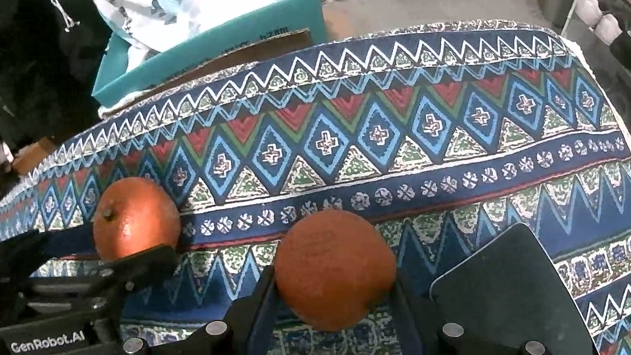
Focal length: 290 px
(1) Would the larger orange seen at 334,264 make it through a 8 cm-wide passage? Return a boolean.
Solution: True
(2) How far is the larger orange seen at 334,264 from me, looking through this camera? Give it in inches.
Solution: 3.5
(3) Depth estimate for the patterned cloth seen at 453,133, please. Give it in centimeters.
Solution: 17.4
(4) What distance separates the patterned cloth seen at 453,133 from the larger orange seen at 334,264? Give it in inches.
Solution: 5.2
